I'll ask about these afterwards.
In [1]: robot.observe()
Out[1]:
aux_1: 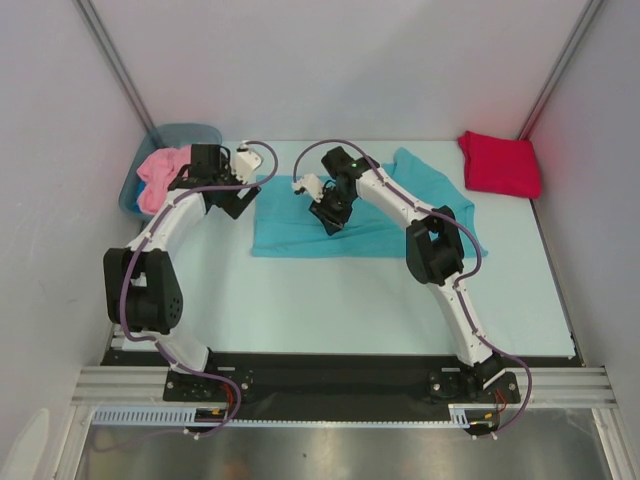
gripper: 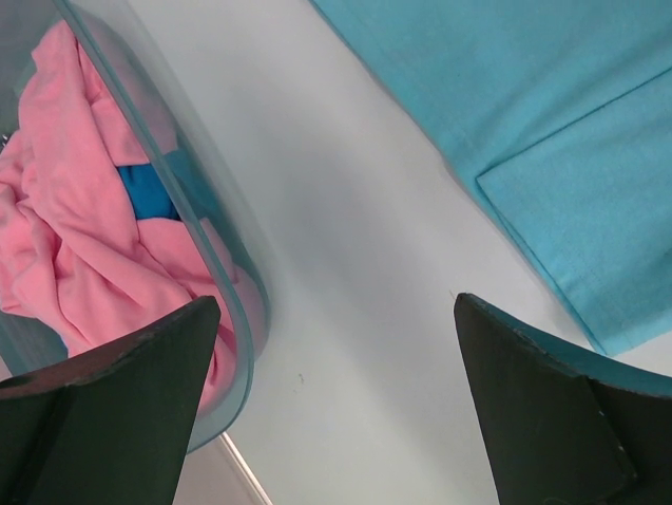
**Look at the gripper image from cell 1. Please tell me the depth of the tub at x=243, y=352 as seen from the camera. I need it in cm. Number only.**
24.5

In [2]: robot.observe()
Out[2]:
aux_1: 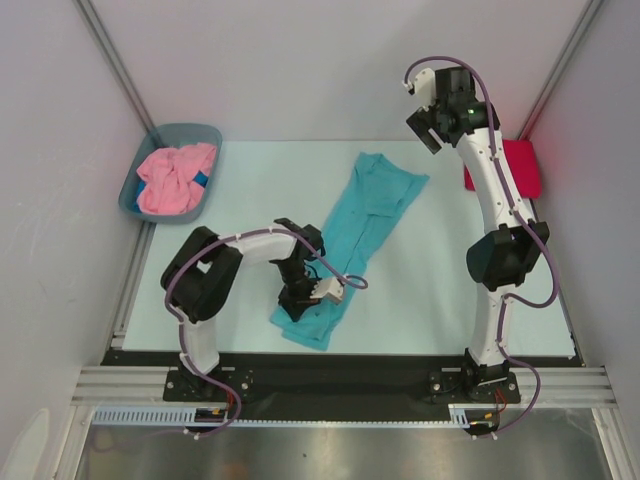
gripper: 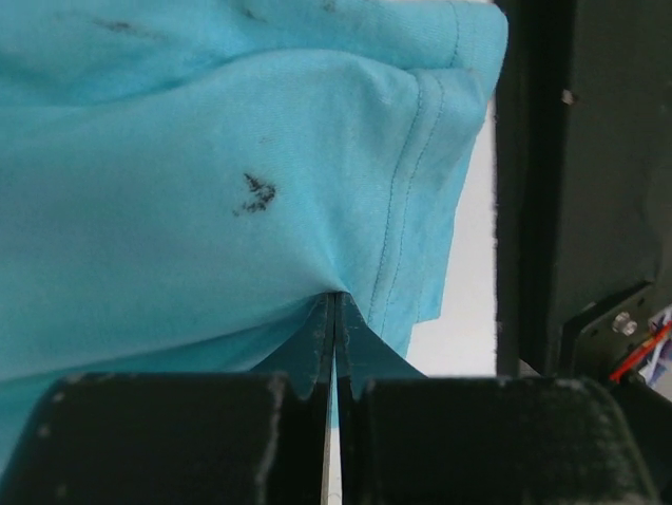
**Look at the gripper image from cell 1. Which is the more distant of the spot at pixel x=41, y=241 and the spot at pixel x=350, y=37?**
spot at pixel x=41, y=241

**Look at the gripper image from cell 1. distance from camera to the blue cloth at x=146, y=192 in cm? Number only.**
29.1

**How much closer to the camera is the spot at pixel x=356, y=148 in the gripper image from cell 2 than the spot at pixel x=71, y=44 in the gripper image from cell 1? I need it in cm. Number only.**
16.2

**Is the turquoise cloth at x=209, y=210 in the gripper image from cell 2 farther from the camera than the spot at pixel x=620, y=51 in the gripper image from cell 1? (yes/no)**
No

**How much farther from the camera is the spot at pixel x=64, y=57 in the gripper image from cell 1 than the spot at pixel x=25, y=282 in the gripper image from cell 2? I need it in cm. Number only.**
19.0

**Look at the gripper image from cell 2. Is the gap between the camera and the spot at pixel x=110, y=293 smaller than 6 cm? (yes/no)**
No

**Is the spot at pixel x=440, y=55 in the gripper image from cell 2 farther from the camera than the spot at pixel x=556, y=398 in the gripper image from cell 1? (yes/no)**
Yes

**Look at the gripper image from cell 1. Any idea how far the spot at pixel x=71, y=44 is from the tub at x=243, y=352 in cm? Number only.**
24.8

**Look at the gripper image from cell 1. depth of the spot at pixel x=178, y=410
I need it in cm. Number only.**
11.4

